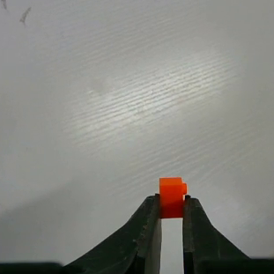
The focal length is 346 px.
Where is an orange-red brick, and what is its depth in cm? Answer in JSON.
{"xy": [172, 189], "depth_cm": 15.2}
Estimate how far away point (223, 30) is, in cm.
31.5
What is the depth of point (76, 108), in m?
0.265
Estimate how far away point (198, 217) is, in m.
0.115
